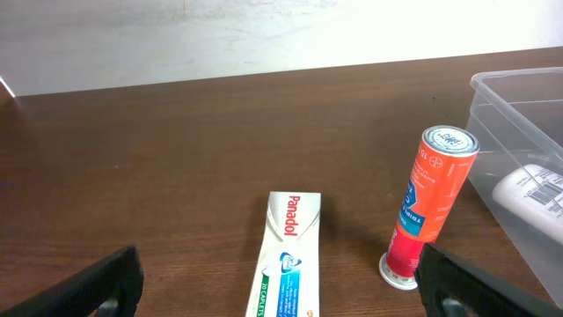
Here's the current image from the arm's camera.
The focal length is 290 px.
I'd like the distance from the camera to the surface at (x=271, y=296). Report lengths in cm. Around 20 centimeters.
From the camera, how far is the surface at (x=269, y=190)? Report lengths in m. It's roughly 0.33 meters from the lens.
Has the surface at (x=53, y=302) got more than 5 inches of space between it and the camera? No
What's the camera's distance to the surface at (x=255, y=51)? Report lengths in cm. Approximately 56 centimeters.
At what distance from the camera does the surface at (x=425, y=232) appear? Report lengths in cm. Roughly 18 centimeters.
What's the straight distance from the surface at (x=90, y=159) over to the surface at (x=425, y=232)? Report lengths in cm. That's roughly 43 centimeters.
